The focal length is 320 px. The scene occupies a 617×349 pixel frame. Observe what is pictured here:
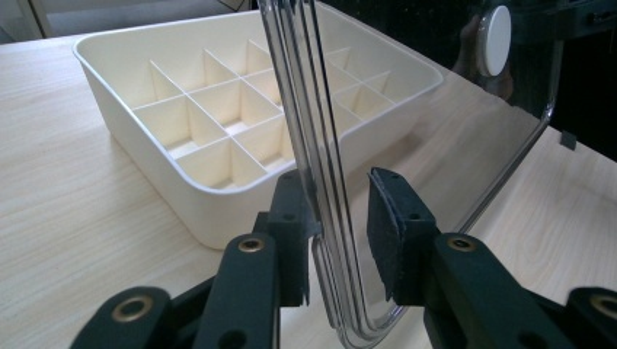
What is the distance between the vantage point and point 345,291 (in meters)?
0.093

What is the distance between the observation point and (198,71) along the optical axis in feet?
1.093

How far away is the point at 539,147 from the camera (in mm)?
424

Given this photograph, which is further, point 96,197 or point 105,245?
point 96,197

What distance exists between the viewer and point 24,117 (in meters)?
0.279

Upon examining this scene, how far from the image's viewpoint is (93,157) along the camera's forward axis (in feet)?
0.866

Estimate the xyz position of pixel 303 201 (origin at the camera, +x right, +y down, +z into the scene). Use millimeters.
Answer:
(-1, 7, 86)

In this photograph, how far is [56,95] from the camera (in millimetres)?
305

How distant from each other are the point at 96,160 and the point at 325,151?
255 mm

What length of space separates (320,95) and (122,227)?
0.694ft

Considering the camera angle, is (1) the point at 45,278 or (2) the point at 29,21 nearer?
(1) the point at 45,278

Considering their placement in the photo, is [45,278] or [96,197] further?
[96,197]

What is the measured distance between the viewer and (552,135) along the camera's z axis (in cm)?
45.6

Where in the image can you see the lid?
[450,124]

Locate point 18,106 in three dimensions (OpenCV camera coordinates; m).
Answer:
(-0.264, -0.062, 0.285)

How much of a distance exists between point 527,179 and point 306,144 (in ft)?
1.270

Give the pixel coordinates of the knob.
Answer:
(492, 29)

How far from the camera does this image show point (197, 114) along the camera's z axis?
267mm
